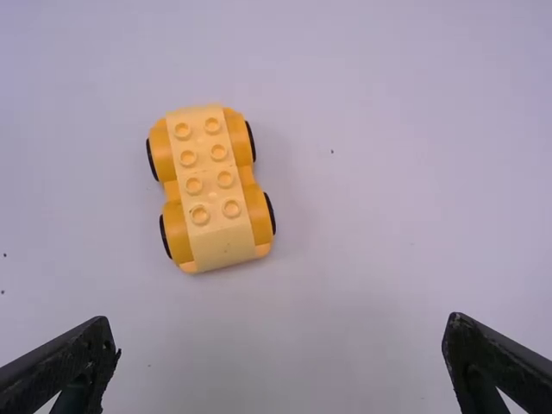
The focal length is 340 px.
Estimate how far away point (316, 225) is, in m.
0.213
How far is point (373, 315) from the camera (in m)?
0.201
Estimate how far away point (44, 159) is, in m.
0.207
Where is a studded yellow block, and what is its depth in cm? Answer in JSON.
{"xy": [217, 223], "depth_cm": 16.8}
